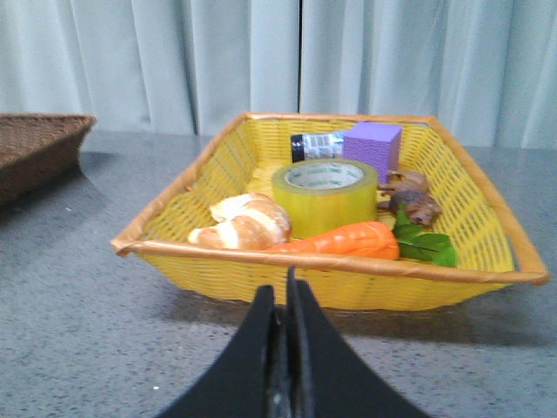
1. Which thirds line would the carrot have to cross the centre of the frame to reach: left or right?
Left.
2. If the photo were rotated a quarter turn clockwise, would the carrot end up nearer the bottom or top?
Bottom.
